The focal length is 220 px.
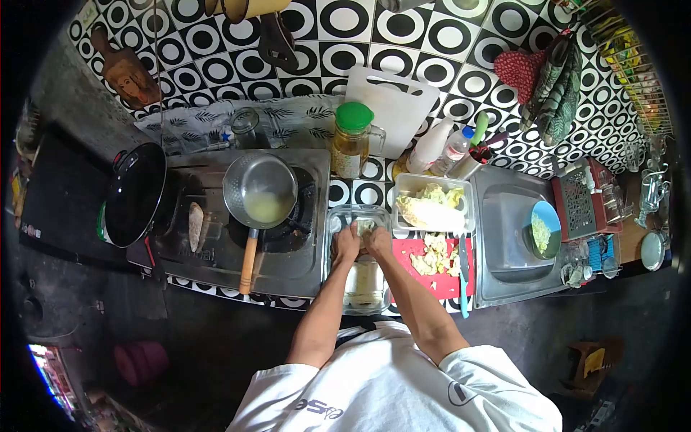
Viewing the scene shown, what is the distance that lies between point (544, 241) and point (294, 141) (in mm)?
940

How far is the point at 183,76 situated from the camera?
364 mm

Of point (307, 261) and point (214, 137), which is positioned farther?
point (214, 137)

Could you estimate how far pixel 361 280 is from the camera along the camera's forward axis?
1.864 ft

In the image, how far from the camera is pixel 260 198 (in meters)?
0.50

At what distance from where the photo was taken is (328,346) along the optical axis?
0.33 metres

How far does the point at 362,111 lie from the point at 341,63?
0.389 ft

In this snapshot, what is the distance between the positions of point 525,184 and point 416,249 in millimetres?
614

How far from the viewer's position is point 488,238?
640mm

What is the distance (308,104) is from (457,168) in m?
0.48

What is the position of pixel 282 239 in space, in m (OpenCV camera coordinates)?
(-0.148, 0.053, 0.498)

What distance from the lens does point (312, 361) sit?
0.29 m

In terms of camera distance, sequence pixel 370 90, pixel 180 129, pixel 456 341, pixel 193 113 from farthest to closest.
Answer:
pixel 180 129 > pixel 193 113 > pixel 370 90 > pixel 456 341

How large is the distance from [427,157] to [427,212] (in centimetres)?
15.7

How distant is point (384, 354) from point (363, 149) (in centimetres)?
47.3

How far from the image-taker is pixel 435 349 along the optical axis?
0.28 m

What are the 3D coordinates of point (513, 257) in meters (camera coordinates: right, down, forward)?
(0.571, 0.140, 0.593)

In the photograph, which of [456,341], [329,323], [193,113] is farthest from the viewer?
[193,113]

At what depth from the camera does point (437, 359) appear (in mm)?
269

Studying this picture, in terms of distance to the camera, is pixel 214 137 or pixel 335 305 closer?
pixel 335 305

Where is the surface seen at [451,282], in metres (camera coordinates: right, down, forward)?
(0.311, 0.196, 0.587)

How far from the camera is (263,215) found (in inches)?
19.55

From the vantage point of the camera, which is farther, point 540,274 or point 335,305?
point 540,274
